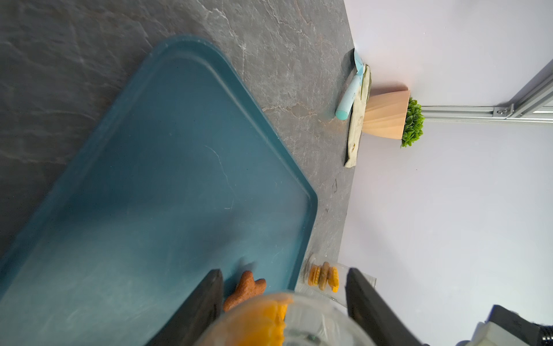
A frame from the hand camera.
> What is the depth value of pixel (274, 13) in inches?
7.1
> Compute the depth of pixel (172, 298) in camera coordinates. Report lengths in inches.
5.3
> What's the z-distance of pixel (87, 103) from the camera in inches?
3.3
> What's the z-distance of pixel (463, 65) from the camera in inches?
17.1
